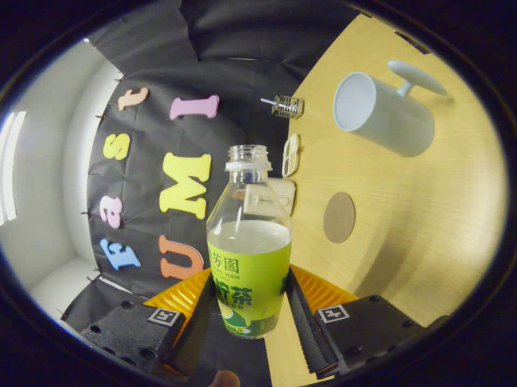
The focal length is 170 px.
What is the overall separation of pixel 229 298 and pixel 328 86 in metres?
0.605

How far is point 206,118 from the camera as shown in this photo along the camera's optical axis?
0.773 meters

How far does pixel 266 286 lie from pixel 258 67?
108.2 centimetres

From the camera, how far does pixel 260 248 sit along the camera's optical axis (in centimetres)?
10.2

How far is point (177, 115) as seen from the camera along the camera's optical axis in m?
0.762

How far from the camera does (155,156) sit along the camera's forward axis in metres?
0.791

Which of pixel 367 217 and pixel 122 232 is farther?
pixel 122 232

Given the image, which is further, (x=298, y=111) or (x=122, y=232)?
(x=122, y=232)

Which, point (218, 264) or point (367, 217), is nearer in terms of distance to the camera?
point (218, 264)

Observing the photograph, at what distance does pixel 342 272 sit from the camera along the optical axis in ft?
0.834

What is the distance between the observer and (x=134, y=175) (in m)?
0.791

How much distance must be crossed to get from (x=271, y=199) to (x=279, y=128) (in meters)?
0.769

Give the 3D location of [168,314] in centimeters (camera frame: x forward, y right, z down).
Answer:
(5.8, -4.5, 7.2)

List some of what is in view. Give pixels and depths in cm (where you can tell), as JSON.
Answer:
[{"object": "cup", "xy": [381, 112]}, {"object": "table", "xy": [408, 226]}, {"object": "coaster", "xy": [340, 217], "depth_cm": 31.4}, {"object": "bottle", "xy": [249, 241], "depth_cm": 10.2}]

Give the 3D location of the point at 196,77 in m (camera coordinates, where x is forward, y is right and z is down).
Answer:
(0.725, -0.338, -0.772)

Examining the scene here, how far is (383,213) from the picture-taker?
0.203m

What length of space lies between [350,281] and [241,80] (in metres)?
1.039

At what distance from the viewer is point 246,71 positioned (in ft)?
2.379
